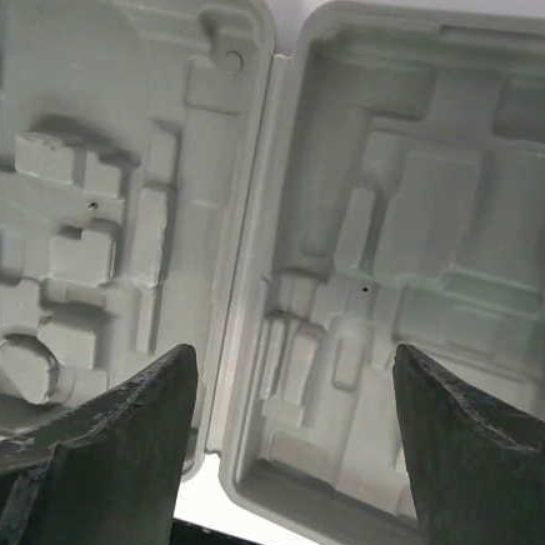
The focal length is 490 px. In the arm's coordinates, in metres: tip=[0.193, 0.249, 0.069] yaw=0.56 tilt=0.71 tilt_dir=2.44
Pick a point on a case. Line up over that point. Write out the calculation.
Case: at (434, 180)
Where the gripper would land: (323, 316)
Gap right in the image: about 0.039 m
Gap up in the image: about 0.053 m
Image right, in the arm's axes = (cos(yaw), sin(yaw)) = (cos(0.56), sin(0.56)) = (0.847, 0.531)
Image up, in the arm's axes = (-sin(yaw), cos(yaw)) = (-0.531, 0.847)
Move = gap right * image right + gap up * image up = 0.039 * (0.847, 0.531) + 0.053 * (-0.531, 0.847) = (0.005, 0.066) m
Target = tip + move = (0.193, 0.249) + (0.005, 0.066) = (0.198, 0.315) m
Length of the move = sqrt(0.005^2 + 0.066^2) = 0.066 m
Already lined up (within 0.02 m)? 0.066 >= 0.02, so no
